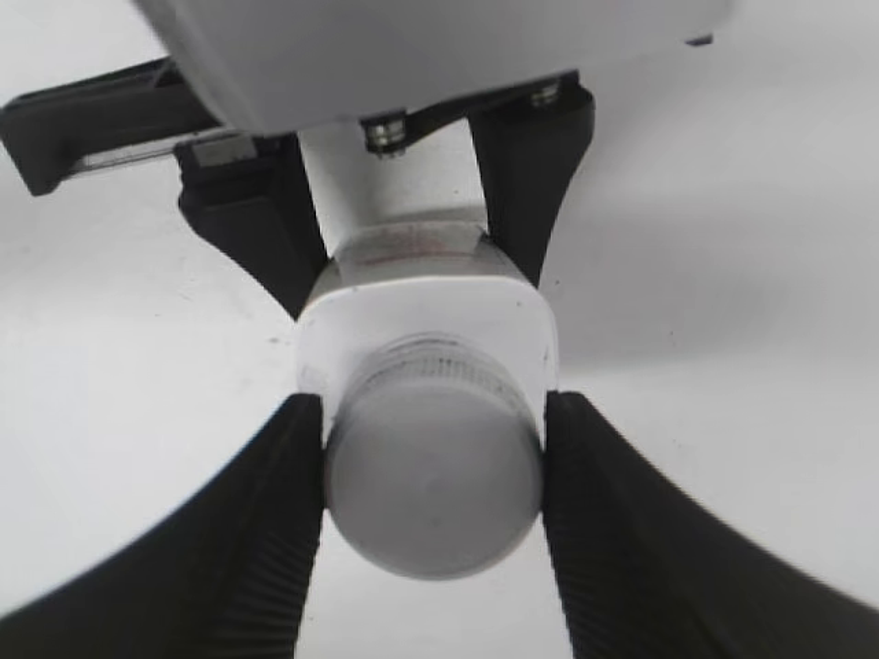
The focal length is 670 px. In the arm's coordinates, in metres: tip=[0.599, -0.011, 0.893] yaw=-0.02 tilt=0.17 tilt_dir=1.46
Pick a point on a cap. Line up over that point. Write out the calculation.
Cap: at (433, 481)
Going straight down, the gripper lands at: (436, 445)
Offset right in the picture ≈ -0.001 m
Offset up in the picture ≈ -0.002 m
Picture right, in the arm's axes = (cos(yaw), sin(yaw)) = (cos(-0.02), sin(-0.02)) = (1.000, -0.020)
Picture up, in the arm's axes = (-sin(yaw), cos(yaw)) = (0.020, 1.000)
Move = offset right × picture right + offset up × picture up = -0.001 × (1.000, -0.020) + (-0.002) × (0.020, 1.000) = (-0.001, -0.002) m
Target = tip + move = (0.599, -0.011) + (-0.001, -0.002) = (0.598, -0.013) m
Distance to move = √((-0.001)² + (-0.002)²) = 0.002 m
Lined up before the move (within 0.02 m)? 0.002 < 0.02, so yes
